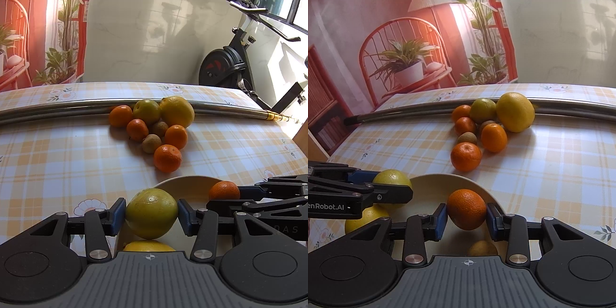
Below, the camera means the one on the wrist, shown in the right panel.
Looking through the camera, the mandarin at (466, 208) is about 4.7 inches away.
In camera coordinates, the small brown fruit at (483, 247) has a depth of 5.2 inches.
The camera sees the surface at (373, 213) at a depth of 6.3 inches.
Of the surface at (380, 48) and the surface at (420, 191), the camera is farther from the surface at (380, 48).
In this image, the depth of the surface at (538, 54) is roughly 41.2 inches.
The distance between the camera and the surface at (414, 150) comes out to 12.1 inches.
Going straight from the mandarin at (466, 208) to the small brown fruit at (483, 247) covers 1.7 inches.
